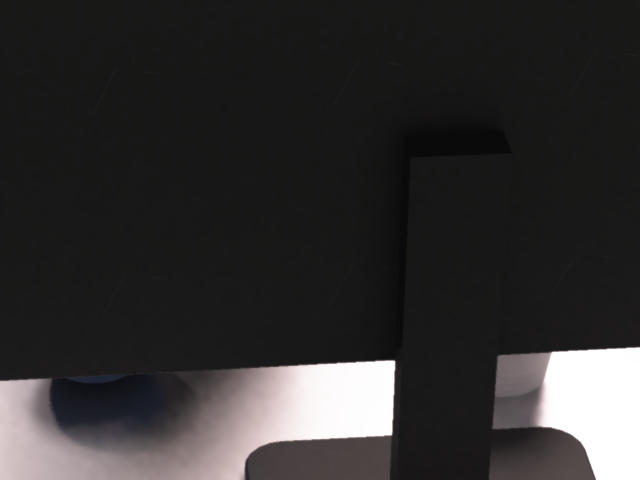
**Question:** What's the depth to the spot at (136,225)?
A. 8 feet
B. 17 feet
C. 2 feet
D. 4 feet
**Answer:** D.

**Question:** Let me know the depth of the spot at (512,477).
A. 7 feet
B. 4 feet
**Answer:** B.

**Question:** Which of the two, the spot at (410,172) or the spot at (346,443), is further from the camera?
A. the spot at (346,443)
B. the spot at (410,172)
**Answer:** A.

**Question:** the depth at the spot at (367,333)?
A. 4 feet
B. 8 feet
**Answer:** A.

**Question:** Can you estimate how far the spot at (346,443) is from the spot at (136,225)?
A. 3 feet
B. 1 foot
C. 2 feet
**Answer:** B.

**Question:** What is the distance between the camera and the spot at (588,255)?
A. 4 feet
B. 7 feet
C. 14 feet
**Answer:** A.

**Question:** Is the spot at (627,468) at less than 9 feet from the camera?
A. Yes
B. No
**Answer:** A.

**Question:** Quick check: how far is the spot at (512,477) from the spot at (410,172)? No need to be exact.
**Answer:** 1 foot

